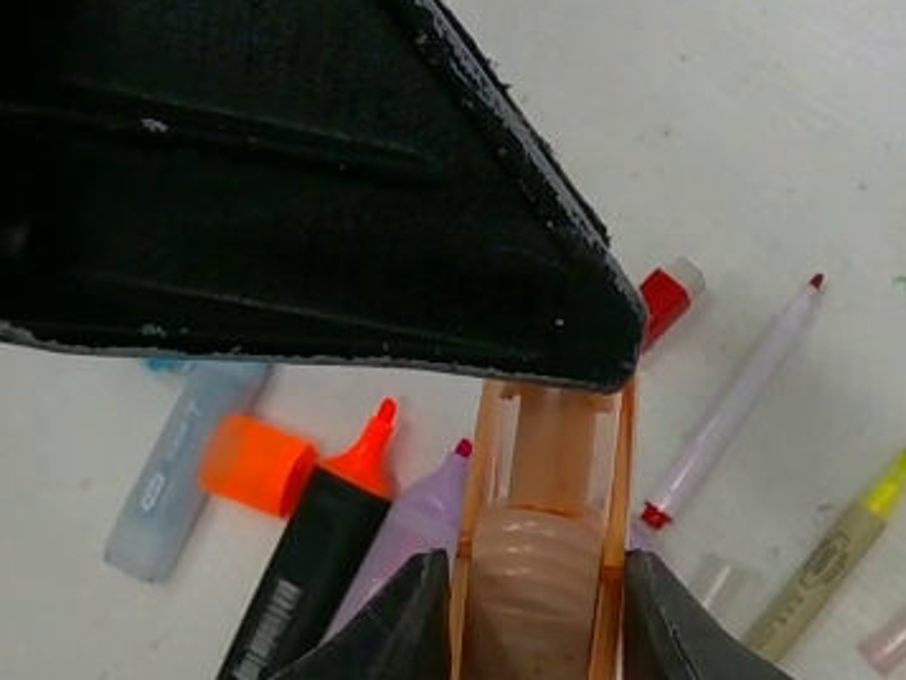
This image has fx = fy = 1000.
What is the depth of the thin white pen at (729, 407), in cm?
28.9
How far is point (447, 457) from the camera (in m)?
0.30
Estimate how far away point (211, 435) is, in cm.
32.2
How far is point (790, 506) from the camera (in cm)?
27.7
